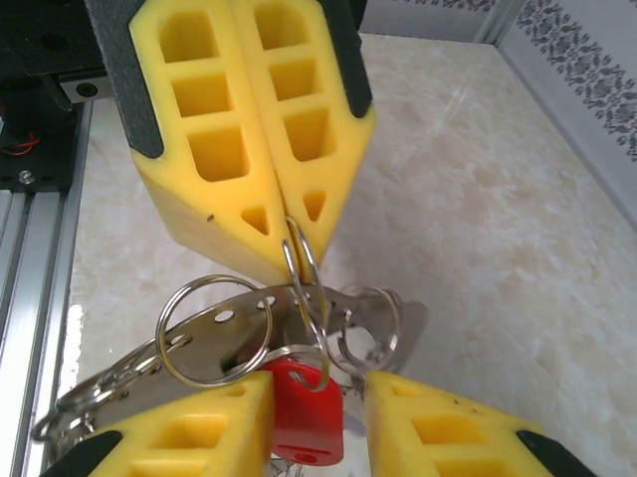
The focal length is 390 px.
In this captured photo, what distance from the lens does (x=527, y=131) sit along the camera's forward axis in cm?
63.2

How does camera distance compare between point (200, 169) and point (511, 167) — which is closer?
point (200, 169)

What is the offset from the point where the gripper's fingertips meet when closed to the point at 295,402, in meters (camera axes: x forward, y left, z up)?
(0.004, 0.006, -0.005)

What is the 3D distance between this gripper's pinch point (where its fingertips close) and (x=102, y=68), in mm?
111

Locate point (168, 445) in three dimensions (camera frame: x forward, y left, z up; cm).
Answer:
(6.6, 2.6, -3.5)

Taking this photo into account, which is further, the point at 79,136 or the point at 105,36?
the point at 79,136

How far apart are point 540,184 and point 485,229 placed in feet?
0.496

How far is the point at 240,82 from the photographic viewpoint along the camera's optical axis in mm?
77

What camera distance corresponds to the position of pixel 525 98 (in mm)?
689

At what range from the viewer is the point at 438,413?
0.070m

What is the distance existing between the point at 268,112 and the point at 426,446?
0.217 ft

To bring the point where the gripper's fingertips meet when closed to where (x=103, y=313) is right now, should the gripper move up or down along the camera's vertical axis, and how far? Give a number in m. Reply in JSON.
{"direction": "down", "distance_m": 0.027}

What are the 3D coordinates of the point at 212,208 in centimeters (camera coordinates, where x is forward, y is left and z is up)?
(7.4, 2.0, 0.7)

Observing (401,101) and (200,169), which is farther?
(401,101)

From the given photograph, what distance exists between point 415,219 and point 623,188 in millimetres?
376

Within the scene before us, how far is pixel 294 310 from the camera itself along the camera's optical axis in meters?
0.089

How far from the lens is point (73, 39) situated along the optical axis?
0.335 ft

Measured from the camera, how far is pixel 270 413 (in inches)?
3.34

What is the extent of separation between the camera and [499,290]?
44.2 cm

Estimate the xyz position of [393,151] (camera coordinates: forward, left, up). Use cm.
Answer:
(53.7, -10.3, 12.5)

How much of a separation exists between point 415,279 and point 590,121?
47.4 cm

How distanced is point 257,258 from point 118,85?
0.136ft

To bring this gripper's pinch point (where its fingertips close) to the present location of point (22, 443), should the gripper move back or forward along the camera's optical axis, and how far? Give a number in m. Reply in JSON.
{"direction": "forward", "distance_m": 0.186}

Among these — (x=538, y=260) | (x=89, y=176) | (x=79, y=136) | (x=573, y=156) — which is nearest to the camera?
(x=89, y=176)

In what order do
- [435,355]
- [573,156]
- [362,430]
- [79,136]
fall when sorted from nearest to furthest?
[362,430]
[435,355]
[79,136]
[573,156]

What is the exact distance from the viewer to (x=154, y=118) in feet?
0.239

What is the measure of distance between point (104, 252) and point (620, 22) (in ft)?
2.565
